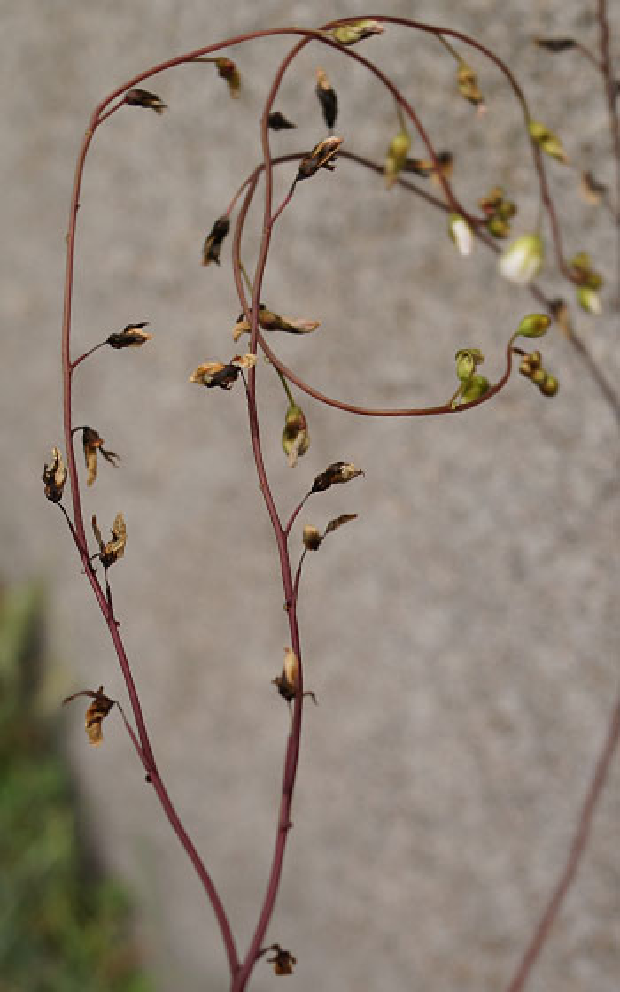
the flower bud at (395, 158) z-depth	26.1 cm.
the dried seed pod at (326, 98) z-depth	23.5 cm.
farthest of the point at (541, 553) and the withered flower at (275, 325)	The point at (541, 553).
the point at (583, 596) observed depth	33.6 cm.
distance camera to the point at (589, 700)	34.6 cm.
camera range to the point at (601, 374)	31.3 cm.
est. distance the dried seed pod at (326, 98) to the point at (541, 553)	14.0 cm.
